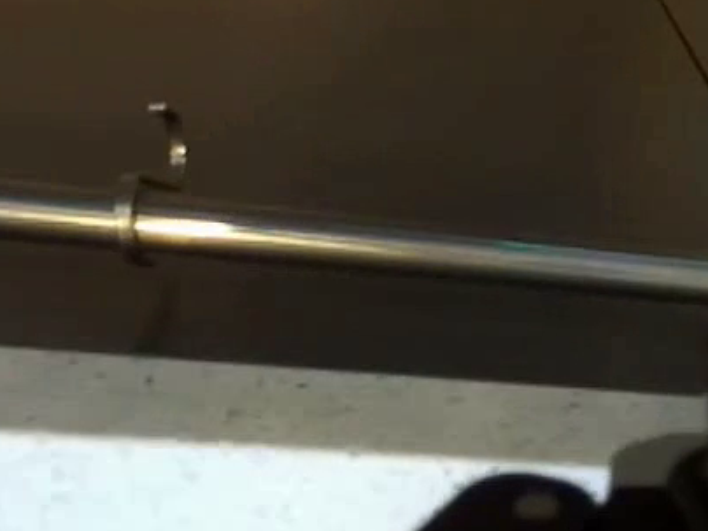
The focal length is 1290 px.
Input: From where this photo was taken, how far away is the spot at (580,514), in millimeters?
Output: 118 millimeters
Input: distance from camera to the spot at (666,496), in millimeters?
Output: 124 millimeters
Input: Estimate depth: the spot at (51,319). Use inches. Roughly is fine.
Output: 15 inches
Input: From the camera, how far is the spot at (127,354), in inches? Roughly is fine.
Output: 14 inches
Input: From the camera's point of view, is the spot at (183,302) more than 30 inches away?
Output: no
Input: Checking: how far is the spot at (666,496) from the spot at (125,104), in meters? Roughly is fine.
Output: 0.43 meters
